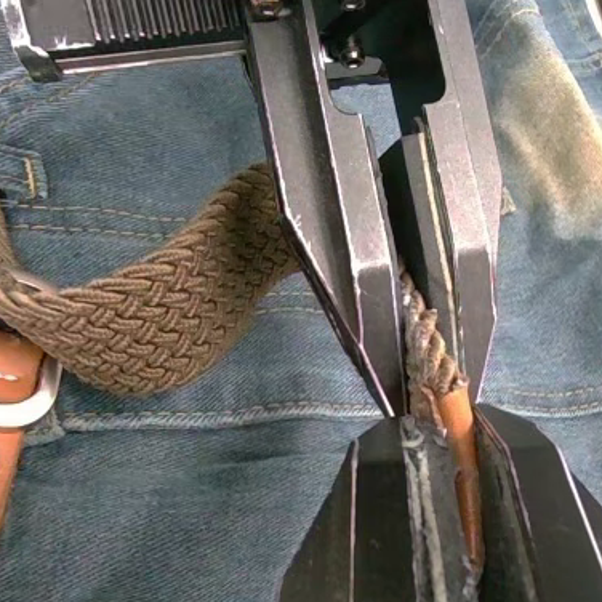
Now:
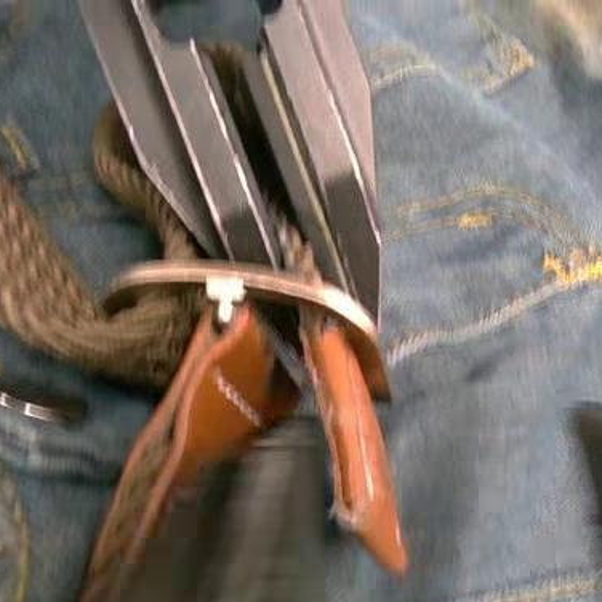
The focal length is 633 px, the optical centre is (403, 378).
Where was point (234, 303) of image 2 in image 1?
moved
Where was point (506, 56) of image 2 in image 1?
hidden
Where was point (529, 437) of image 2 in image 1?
hidden
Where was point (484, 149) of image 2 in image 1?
hidden
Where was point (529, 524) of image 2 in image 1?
hidden
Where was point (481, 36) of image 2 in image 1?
hidden
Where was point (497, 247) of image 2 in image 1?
hidden
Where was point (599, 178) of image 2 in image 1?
[542, 318]
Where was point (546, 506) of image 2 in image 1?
hidden
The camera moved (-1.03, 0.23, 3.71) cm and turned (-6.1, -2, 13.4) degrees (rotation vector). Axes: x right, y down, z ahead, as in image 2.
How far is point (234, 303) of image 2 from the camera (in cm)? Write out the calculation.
In image 1: it moved, so can't triangulate
Depth by eye ≈ 9.4 cm
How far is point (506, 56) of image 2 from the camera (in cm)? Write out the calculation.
In image 1: hidden, so can't triangulate
Depth by eye ≈ 21.8 cm
